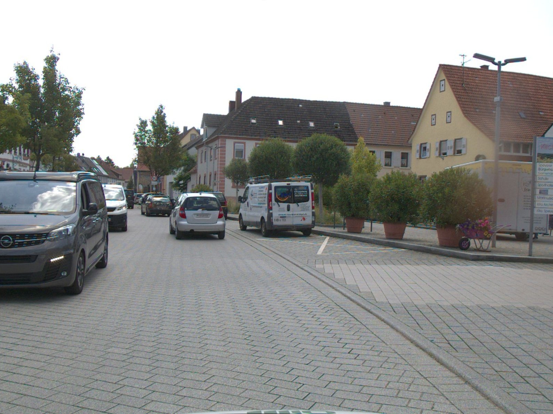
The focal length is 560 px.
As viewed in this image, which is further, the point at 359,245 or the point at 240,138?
the point at 240,138

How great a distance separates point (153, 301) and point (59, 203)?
4593 mm

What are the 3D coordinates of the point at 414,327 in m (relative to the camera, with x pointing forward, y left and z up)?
(6.81, -1.67, -1.39)

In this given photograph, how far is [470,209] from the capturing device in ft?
49.4

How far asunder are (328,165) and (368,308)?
19.0m

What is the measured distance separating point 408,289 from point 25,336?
610cm

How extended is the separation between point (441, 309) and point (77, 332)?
4914mm

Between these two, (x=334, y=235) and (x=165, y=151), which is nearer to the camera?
(x=334, y=235)

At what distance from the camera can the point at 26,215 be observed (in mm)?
9135

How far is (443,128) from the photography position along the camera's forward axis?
48.8 metres

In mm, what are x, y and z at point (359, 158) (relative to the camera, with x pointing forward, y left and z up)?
(46178, -6873, 3813)

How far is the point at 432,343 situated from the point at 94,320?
13.6ft

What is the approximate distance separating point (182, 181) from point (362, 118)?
2621 cm

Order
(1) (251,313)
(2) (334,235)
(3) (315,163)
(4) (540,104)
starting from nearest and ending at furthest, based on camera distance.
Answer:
(1) (251,313), (2) (334,235), (3) (315,163), (4) (540,104)

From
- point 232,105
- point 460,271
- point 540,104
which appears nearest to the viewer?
point 460,271

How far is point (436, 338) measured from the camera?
20.7 feet

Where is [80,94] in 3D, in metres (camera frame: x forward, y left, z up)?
(23.12, 8.20, 4.48)

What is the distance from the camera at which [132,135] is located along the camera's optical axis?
185ft

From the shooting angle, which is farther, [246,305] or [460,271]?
[460,271]

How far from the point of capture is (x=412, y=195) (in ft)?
58.6

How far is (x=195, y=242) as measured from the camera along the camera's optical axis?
19520 mm

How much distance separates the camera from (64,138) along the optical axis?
22215mm

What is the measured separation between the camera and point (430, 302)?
8482 mm
